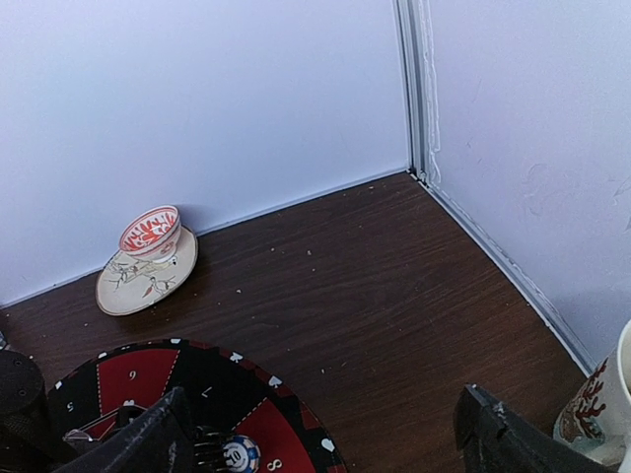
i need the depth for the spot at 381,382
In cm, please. 30.8cm, roughly.
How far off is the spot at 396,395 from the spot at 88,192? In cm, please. It comes to 55.8cm.
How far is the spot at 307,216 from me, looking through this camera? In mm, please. Roughly 545mm from the viewpoint.
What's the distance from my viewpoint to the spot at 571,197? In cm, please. It's roughly 29.5cm from the lens.
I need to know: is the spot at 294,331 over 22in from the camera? nope
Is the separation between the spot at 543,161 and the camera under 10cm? nope
